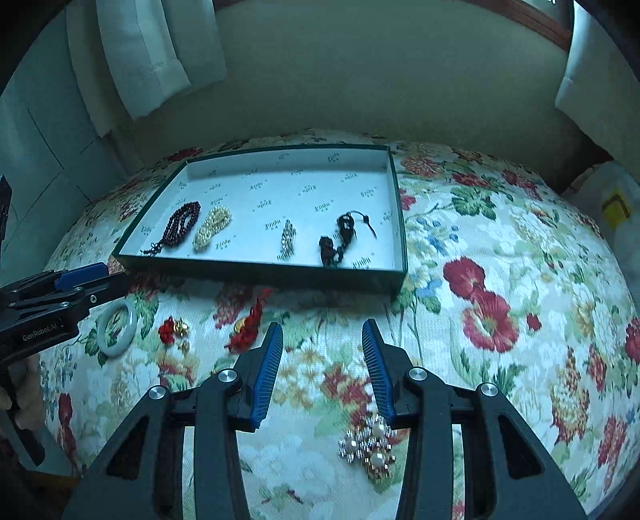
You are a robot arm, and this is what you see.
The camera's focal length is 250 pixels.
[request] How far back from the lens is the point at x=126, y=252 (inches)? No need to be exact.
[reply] Depth: 10 inches.
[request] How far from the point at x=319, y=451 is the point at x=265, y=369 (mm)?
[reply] ~101 millimetres
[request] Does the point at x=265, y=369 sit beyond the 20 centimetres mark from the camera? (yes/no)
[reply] No.
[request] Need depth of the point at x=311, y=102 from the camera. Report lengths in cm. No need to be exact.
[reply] Its depth is about 46 centimetres.
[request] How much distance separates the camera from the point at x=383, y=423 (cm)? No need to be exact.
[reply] About 13 centimetres from the camera.
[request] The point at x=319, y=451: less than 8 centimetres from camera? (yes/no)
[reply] No.
